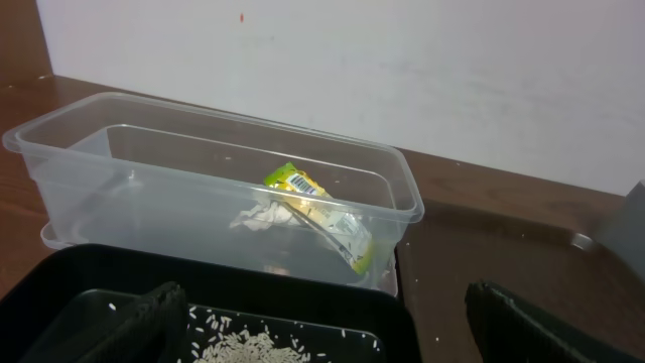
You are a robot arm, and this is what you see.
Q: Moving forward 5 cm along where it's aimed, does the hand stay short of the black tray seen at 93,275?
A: yes
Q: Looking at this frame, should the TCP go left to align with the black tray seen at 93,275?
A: yes
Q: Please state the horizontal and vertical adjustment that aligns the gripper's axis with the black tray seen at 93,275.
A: left 18.1 cm / down 10.5 cm
